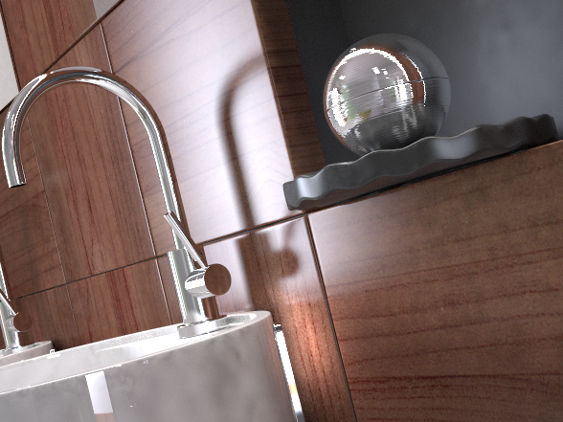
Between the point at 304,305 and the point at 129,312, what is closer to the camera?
the point at 304,305

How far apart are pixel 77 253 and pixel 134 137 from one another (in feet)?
0.94

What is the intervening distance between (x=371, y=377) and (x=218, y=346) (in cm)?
17

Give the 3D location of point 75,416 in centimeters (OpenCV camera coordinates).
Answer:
(-16, 16, 63)

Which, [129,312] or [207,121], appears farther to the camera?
[129,312]

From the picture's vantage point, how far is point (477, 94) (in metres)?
0.80

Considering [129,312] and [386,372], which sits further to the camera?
[129,312]

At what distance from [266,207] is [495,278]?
285mm

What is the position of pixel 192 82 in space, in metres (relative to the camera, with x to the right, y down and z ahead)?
(-0.10, -0.14, 0.95)

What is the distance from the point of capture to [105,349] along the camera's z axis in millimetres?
1022

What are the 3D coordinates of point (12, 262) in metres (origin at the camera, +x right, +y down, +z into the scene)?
(-0.49, 0.09, 1.52)

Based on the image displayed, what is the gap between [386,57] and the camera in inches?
26.3

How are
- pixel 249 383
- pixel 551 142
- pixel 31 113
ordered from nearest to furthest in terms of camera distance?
pixel 551 142
pixel 249 383
pixel 31 113

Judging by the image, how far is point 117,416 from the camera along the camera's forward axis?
64 cm

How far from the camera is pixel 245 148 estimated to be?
0.89 m

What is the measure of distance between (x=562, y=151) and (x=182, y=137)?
1.62 ft

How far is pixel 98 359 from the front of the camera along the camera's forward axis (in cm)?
102

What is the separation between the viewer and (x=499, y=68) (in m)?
0.78

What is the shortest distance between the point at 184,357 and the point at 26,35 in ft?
2.62

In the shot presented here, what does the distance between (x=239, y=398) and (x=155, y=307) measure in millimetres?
421

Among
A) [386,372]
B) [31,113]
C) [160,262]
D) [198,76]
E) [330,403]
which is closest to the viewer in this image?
[386,372]

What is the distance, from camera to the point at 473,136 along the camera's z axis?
0.61m

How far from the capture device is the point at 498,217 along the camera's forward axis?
0.66 meters
